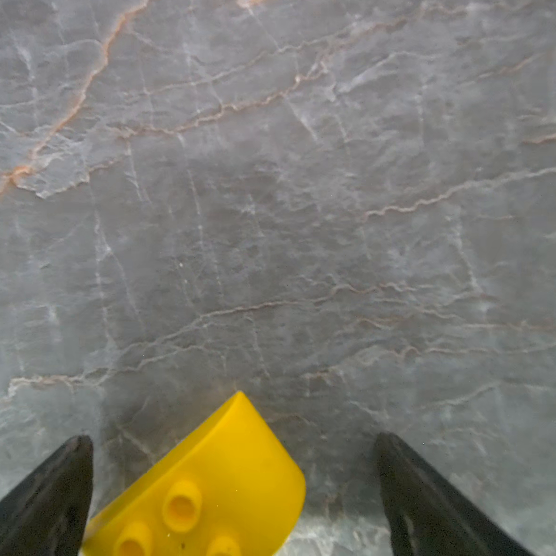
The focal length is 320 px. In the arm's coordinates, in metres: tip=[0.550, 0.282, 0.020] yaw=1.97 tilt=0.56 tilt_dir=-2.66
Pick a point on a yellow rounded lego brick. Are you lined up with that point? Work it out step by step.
Yellow rounded lego brick: pixel (209, 490)
Spot straight below the gripper: (238, 453)
Offset right in the picture ≈ -0.007 m
Offset up in the picture ≈ -0.004 m
Picture right, in the arm's axes = (cos(yaw), sin(yaw)) = (cos(1.97), sin(1.97)) = (-0.389, 0.921)
Picture up, in the arm's axes = (-sin(yaw), cos(yaw)) = (-0.921, -0.389)
Move = offset right × picture right + offset up × picture up = -0.007 × (-0.389, 0.921) + (-0.004) × (-0.921, -0.389) = (0.006, -0.005) m
Goal = tip + move = (0.550, 0.282) + (0.006, -0.005) = (0.556, 0.277) m
Distance to move = √(0.006² + (-0.005)²) = 0.008 m
Lined up (within 0.02 m)? 0.008 < 0.02, so yes
